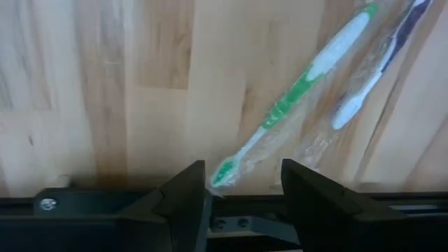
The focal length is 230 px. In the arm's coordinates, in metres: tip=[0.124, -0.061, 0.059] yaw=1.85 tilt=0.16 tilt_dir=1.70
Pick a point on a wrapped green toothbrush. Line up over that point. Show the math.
Wrapped green toothbrush: at (292, 103)
Where the gripper would land: (223, 116)
Gap right in the picture ~ 0.059 m
Gap up in the picture ~ 0.008 m
Picture right, in the arm's axes = (cos(yaw), sin(yaw)) = (cos(1.85), sin(1.85)) = (-0.276, 0.961)
Picture up, in the arm's axes = (-sin(yaw), cos(yaw)) = (-0.961, -0.276)
Move = gap right * picture right + gap up * picture up = 0.059 * (-0.276, 0.961) + 0.008 * (-0.961, -0.276) = (-0.024, 0.054) m
Target = tip + move = (0.124, -0.061) + (-0.024, 0.054) = (0.100, -0.007) m
Distance to move = sqrt((-0.024)**2 + 0.054**2) = 0.059 m
Lined up before moving (within 0.02 m)? 0.059 >= 0.02, so no
